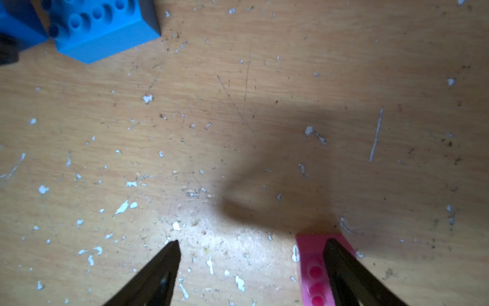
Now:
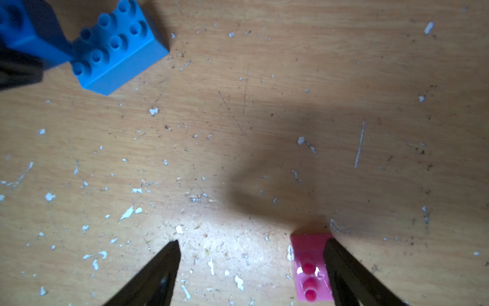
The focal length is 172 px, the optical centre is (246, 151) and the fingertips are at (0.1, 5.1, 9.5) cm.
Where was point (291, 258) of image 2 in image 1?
[296, 259]
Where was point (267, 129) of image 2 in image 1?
[271, 118]
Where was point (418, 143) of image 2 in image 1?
[444, 134]
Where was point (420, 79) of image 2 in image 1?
[450, 58]
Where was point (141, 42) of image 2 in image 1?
[128, 19]
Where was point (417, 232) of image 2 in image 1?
[440, 234]
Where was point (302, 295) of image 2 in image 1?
[309, 300]
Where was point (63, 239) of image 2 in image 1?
[58, 234]
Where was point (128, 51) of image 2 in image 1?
[113, 24]
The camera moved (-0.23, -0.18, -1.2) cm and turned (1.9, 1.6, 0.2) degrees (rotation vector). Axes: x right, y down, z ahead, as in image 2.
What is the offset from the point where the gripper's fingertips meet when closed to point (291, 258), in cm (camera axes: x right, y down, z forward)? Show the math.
In image 1: (296, 259)
Lens distortion: small
Without the rotation = (296, 259) rotated by (-1.9, -1.6, -0.2) degrees = (292, 266)
Shift in y = 266 − 258 = 8 px, too small to triangulate
Estimated depth ≈ 13.0 cm
Right of the camera ≈ 3.4 cm
Down from the camera ≈ 7.5 cm
Offset = (right, down, depth) − fingertips = (3.4, 7.5, 13.0) − (0.1, 5.1, 9.5) = (3.3, 2.4, 3.5) cm
Between the fingers? no
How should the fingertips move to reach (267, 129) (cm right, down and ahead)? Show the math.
In image 1: (271, 118)
Lens distortion: small
Without the rotation = (271, 118) rotated by (-1.9, -1.6, -0.2) degrees = (266, 124)
Shift in y = 124 − 129 = -5 px, too small to triangulate
Estimated depth ≈ 13.0 cm
Right of the camera ≈ 1.6 cm
Down from the camera ≈ -1.5 cm
Offset = (right, down, depth) − fingertips = (1.6, -1.5, 13.0) − (0.1, 5.1, 9.5) = (1.5, -6.6, 3.5) cm
Between the fingers? no
